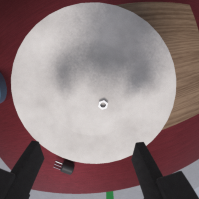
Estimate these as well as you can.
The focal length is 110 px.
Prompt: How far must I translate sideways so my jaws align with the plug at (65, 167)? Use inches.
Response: Probably 2.1 in to the left.

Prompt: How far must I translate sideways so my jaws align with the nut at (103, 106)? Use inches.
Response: Probably 0.8 in to the right.

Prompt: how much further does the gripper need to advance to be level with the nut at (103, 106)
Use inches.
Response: Something like 3.6 in.

